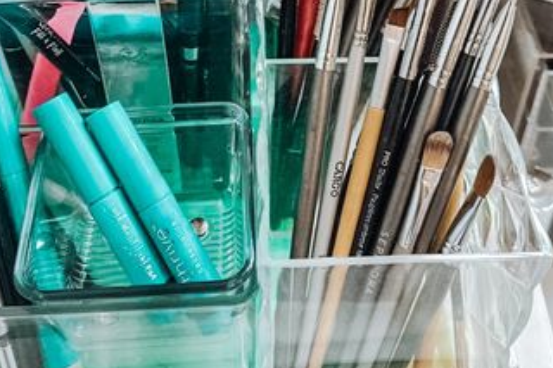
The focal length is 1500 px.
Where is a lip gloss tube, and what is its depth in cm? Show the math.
Pixel: (99, 190)
Edges: (47, 101), (154, 284)
Apparent size = √((154 - 47)² + (284 - 101)²) = 212 px
Real size ≈ 6.9 cm
Distance = focal length × real size / apparent size = 1500 × 6.9 / 212 = 48.8 cm
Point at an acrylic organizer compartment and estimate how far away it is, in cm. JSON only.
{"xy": [410, 310], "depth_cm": 51.3}
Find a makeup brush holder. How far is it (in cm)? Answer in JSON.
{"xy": [127, 21], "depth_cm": 52.5}
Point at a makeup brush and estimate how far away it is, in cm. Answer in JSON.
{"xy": [348, 95], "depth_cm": 50.6}
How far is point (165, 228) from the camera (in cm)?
49.3
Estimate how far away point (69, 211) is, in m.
0.526
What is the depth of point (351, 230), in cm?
51.0
